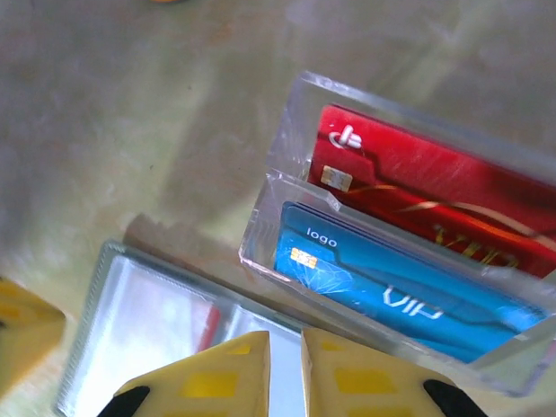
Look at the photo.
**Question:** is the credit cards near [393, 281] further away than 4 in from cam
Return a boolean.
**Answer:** true

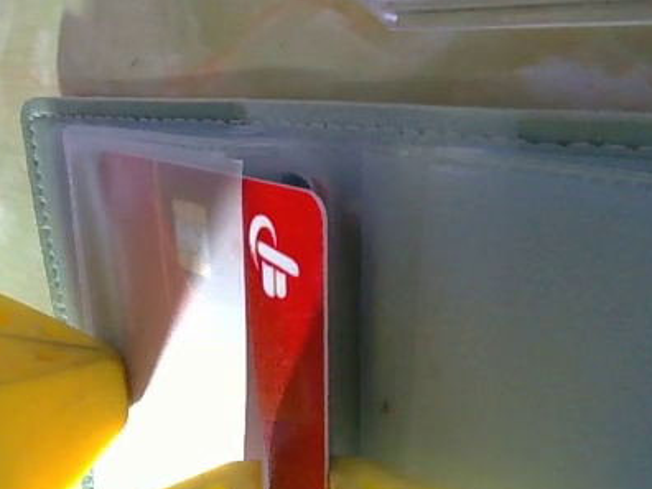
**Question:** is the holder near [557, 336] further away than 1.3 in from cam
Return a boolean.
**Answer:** true

